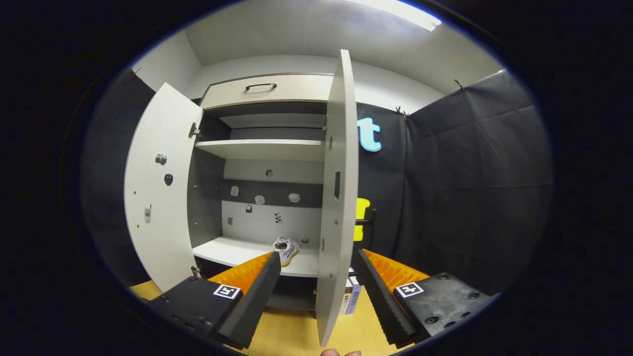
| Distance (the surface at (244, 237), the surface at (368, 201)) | 79.4 cm |
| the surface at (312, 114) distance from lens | 55.7 cm |
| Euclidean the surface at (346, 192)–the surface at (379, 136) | 108.5 cm |
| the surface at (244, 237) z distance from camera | 67.3 cm |
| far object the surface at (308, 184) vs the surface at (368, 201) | The surface at (368, 201) |
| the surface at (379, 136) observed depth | 108.3 cm |
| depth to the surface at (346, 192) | 17.2 cm |
